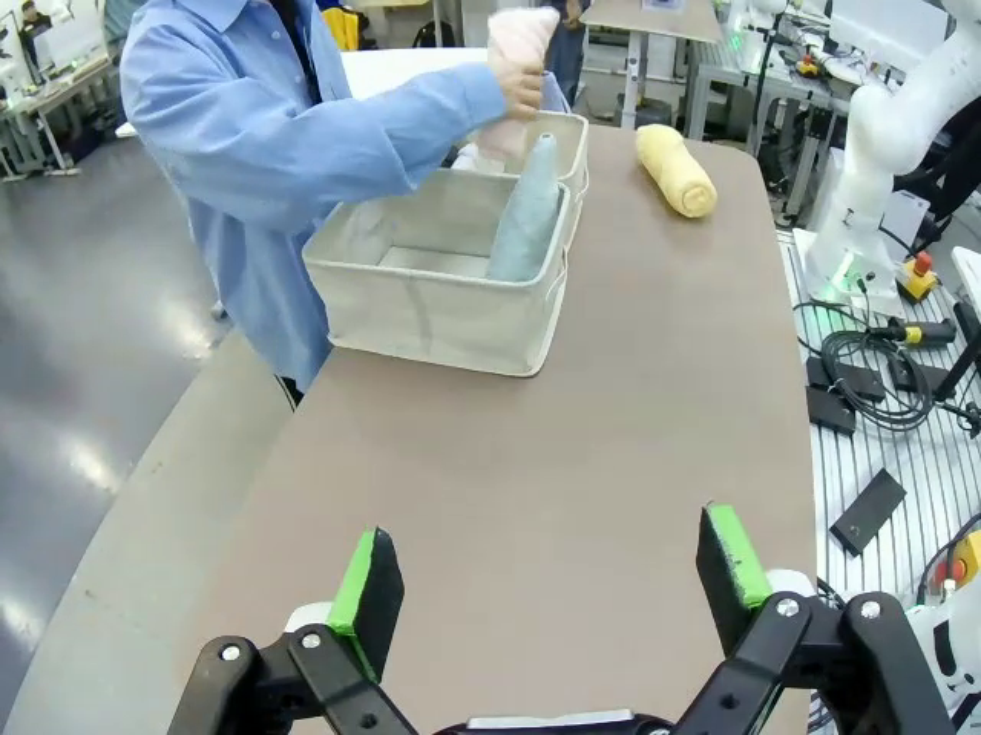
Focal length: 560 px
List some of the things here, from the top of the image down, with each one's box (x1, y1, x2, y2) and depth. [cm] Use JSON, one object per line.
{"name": "white fabric storage bin", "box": [504, 112, 589, 248], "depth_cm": 83.6}
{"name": "rolled yellow towel", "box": [636, 124, 717, 217], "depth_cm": 80.7}
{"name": "rolled light blue towel", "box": [487, 133, 559, 282], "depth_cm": 63.5}
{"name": "white fabric storage bin", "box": [303, 170, 570, 377], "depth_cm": 57.2}
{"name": "red emergency stop button", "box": [914, 253, 932, 276], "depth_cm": 88.7}

